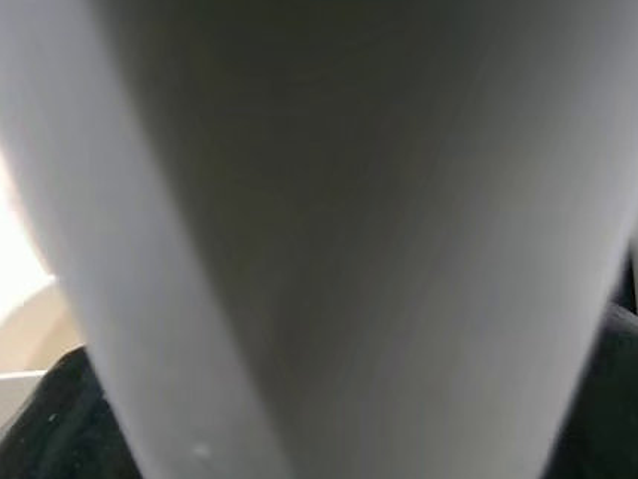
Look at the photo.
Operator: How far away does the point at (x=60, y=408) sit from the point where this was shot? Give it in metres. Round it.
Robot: about 0.06 metres
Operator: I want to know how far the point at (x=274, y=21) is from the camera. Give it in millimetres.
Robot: about 45 millimetres
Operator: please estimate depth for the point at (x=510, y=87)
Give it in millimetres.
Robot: about 63 millimetres
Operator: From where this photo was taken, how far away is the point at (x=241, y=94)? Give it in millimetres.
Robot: about 46 millimetres
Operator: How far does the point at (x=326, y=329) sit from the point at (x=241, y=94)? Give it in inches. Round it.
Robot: about 1 inch
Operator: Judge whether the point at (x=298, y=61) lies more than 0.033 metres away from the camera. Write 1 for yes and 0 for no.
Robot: 1
